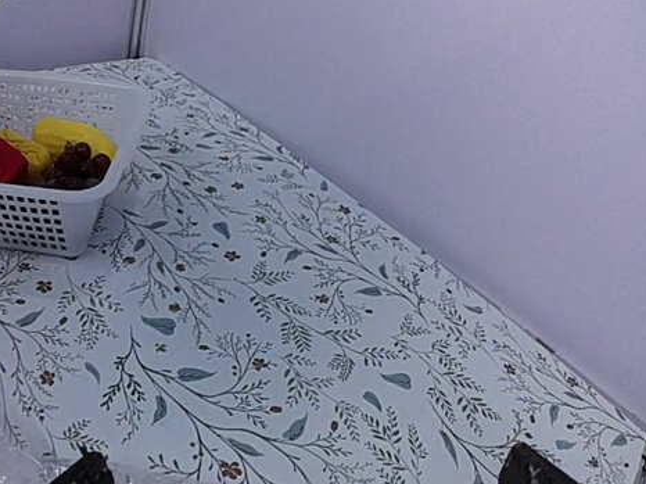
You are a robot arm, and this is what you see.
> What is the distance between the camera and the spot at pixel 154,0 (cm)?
86.4
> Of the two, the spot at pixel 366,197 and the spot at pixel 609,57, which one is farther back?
spot at pixel 366,197
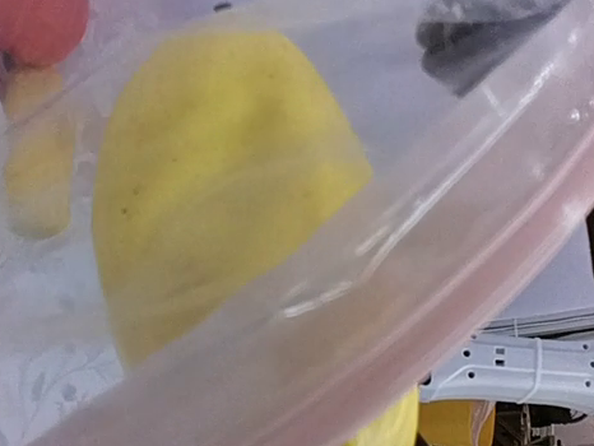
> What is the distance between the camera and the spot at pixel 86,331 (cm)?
25.9
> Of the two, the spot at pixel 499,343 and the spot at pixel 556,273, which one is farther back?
spot at pixel 556,273
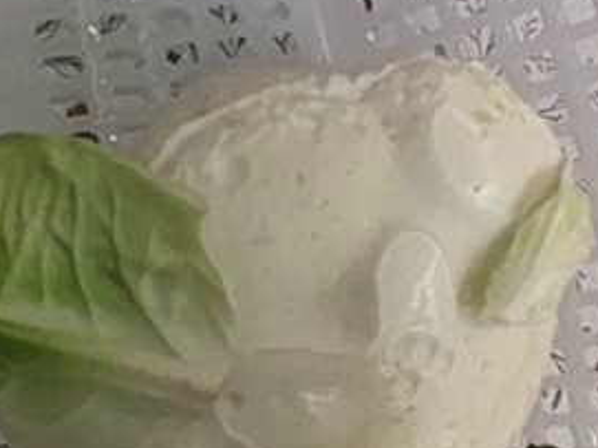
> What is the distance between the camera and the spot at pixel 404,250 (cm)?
11.7
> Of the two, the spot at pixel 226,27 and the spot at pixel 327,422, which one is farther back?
spot at pixel 226,27
